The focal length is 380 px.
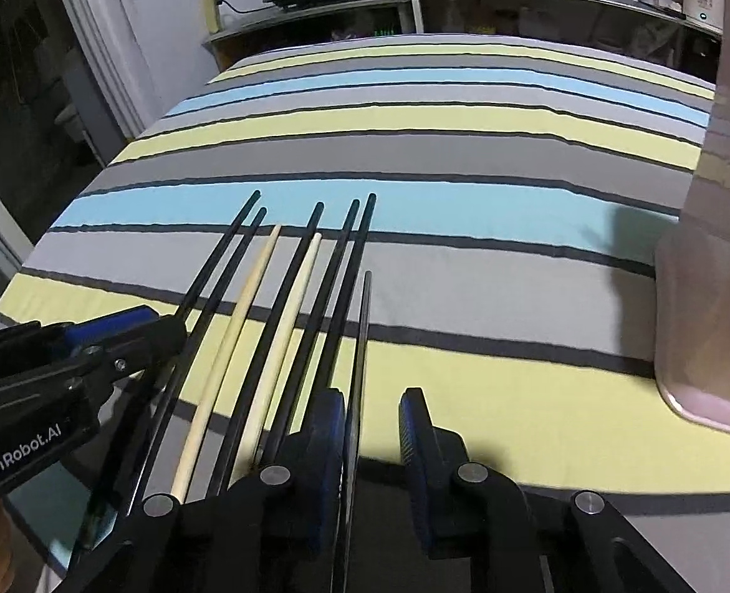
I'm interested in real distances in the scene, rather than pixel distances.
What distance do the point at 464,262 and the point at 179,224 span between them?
182mm

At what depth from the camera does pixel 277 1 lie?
0.971 m

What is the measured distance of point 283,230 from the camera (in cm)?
20.3

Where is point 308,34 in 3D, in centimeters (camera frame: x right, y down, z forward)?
(-20.4, -93.8, 113.0)

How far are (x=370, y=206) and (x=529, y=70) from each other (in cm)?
26.1

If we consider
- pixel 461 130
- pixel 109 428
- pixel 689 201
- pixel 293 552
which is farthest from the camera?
pixel 461 130

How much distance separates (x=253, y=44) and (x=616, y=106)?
1415mm

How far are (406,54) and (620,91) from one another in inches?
9.50

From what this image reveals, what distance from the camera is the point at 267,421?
0.443 ft

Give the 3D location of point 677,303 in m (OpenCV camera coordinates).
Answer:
(0.122, 0.002, 0.113)

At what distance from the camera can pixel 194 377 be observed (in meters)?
0.153

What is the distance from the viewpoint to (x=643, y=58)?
93.2 centimetres

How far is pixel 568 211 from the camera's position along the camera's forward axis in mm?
174

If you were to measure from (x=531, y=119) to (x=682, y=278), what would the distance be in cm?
17.3

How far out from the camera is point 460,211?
186 millimetres

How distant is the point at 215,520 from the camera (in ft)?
0.202

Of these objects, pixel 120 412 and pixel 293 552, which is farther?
pixel 120 412

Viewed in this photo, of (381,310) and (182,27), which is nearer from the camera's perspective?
(381,310)

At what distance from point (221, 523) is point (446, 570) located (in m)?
0.072

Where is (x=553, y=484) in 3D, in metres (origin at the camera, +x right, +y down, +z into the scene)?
(0.060, 0.060, 0.101)

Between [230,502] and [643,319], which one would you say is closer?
[230,502]

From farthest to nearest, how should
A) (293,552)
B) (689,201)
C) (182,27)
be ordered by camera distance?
(182,27) → (689,201) → (293,552)

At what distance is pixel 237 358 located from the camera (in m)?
0.156
